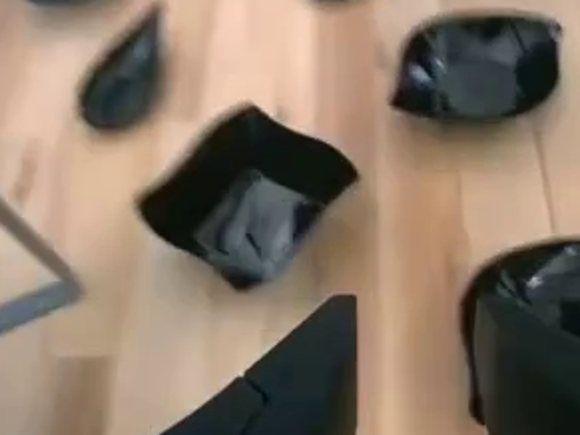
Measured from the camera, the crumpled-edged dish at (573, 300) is 0.26 m away.
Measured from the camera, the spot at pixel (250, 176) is 0.34 m away.
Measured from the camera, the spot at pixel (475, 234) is 0.32 m away.
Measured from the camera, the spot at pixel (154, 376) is 0.32 m away.
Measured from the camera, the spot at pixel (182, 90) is 0.42 m away.
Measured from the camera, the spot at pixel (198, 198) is 0.34 m away.
